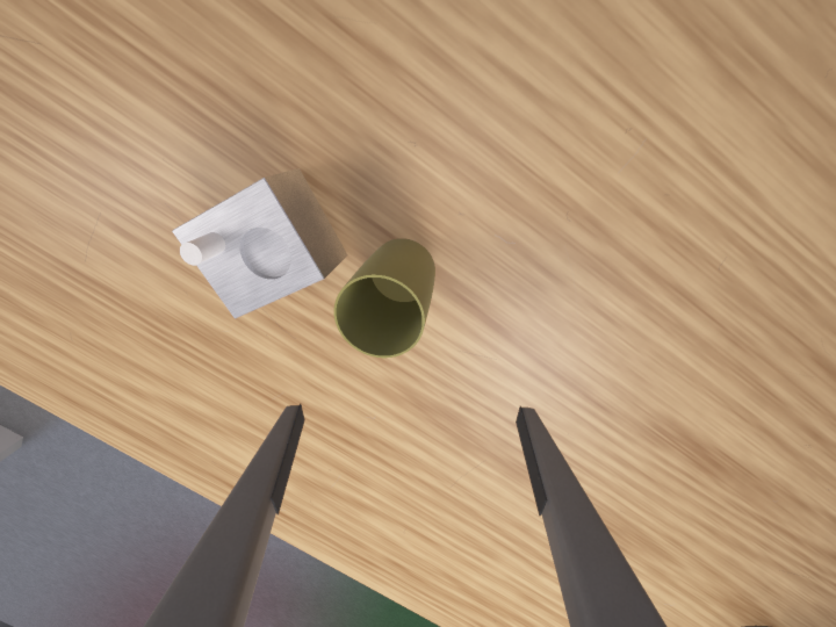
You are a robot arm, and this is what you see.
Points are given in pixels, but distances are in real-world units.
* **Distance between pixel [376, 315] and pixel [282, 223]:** 74 mm
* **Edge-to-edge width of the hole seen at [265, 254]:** 30 mm
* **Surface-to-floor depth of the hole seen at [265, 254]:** 4 mm
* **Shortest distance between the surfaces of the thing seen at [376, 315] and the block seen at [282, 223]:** 15 mm
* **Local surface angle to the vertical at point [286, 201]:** 1°
